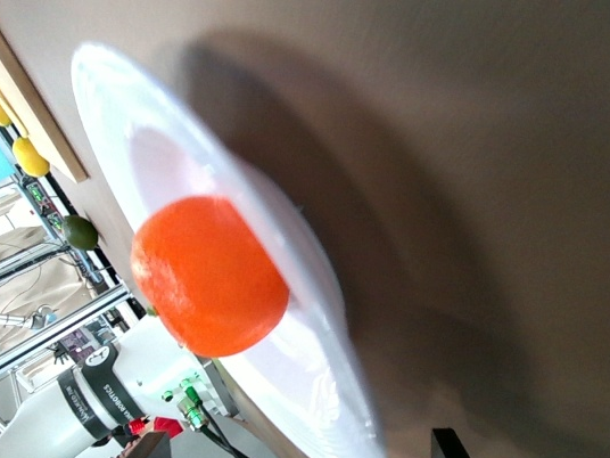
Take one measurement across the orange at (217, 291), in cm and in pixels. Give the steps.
Physical size ≈ 6.2 cm
Opposite edges: (162, 209), (253, 344)
Apparent size = √((253 - 162)² + (344 - 209)²) = 163 px
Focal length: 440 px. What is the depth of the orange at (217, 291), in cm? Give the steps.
Depth = focal length × physical size / apparent size = 440 × 6.2 / 163 = 16.7 cm
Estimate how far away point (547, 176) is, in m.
0.089
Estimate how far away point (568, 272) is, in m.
0.098
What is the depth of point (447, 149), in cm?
10.5
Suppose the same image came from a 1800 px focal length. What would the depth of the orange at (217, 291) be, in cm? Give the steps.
Depth = focal length × physical size / apparent size = 1800 × 6.2 / 163 = 68.5 cm
